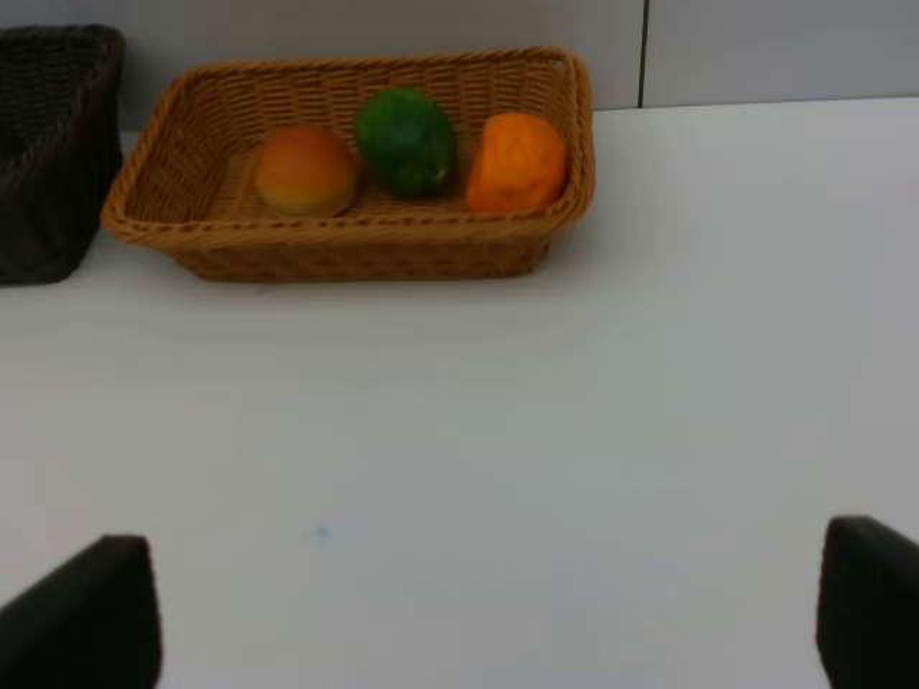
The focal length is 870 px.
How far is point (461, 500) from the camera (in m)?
0.463
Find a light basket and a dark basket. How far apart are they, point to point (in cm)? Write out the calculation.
Light basket: at (361, 244), depth ≈ 53.0 cm
Dark basket: at (50, 160), depth ≈ 54.8 cm
Offset in the image plane ≈ 20.1 cm
Depth offset = 54.8 - 53.0 = 1.8 cm
Total distance = sqrt(offset in the image plane^2 + depth offset^2) = sqrt(20.1^2 + 1.8^2) = 20.2 cm
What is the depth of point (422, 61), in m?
0.646
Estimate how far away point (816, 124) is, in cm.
66.6
